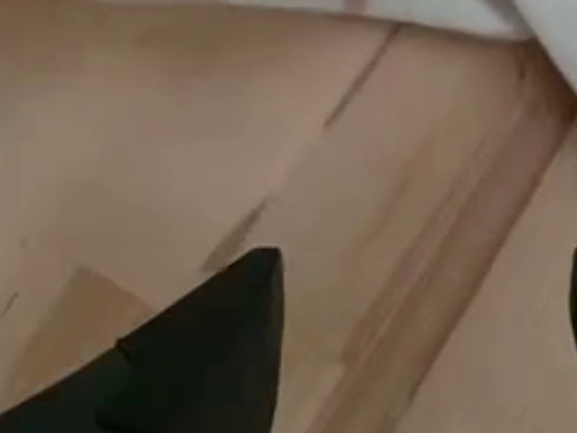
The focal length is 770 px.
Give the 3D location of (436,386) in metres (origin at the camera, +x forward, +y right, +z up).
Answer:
(0.198, 0.039, -0.044)

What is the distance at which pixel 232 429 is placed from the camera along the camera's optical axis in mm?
83

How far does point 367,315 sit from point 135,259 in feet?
0.19

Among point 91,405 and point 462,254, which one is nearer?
point 91,405

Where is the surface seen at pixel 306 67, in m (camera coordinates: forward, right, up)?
(0.198, 0.005, 0.039)

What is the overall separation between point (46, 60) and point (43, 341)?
0.217 ft

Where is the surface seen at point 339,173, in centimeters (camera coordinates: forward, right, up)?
(19.8, 1.4, 1.1)

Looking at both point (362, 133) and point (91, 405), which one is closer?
point (91, 405)

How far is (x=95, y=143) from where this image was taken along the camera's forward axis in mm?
188

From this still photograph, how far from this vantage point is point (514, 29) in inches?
8.09

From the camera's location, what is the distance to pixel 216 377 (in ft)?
0.24

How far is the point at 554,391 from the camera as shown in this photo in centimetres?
20.4

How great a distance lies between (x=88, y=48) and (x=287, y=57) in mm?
49

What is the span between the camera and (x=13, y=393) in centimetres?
18.3

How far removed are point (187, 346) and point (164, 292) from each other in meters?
0.11

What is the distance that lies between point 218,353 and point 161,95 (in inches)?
4.96

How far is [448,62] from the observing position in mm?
205

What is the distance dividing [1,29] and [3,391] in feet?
0.28

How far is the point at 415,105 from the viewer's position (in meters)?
0.20

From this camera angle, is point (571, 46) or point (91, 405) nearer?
point (91, 405)

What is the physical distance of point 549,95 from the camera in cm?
21.0
